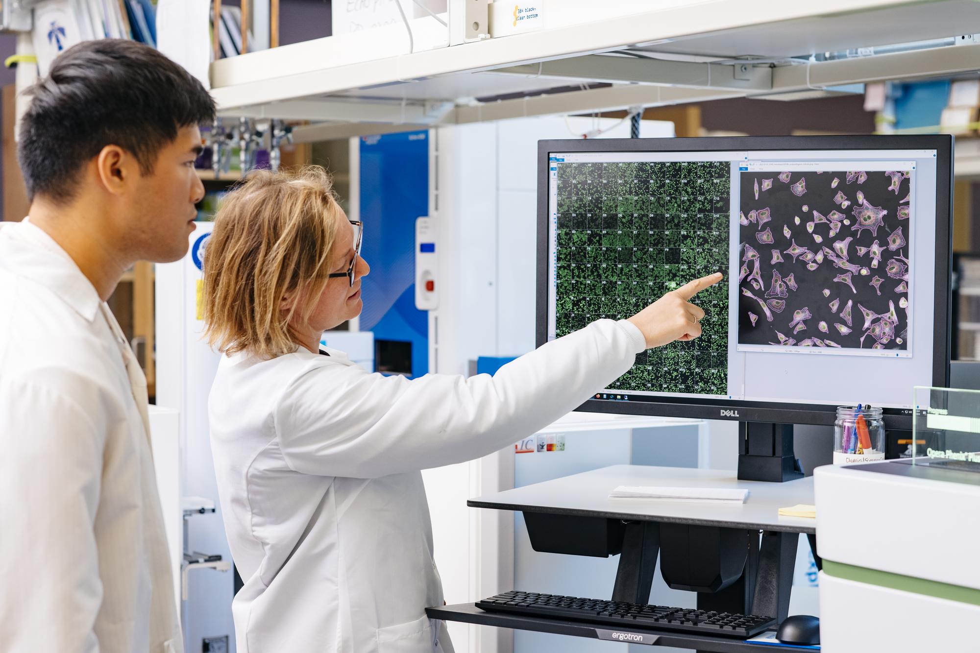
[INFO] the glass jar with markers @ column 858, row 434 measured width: 7.5 centimetres
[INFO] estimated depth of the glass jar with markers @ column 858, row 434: 249.5 centimetres
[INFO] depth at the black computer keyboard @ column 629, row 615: 241.0 centimetres
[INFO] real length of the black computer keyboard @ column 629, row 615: 41.8 centimetres
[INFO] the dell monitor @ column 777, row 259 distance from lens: 256.7 centimetres
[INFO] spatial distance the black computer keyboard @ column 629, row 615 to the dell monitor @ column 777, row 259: 58.4 centimetres
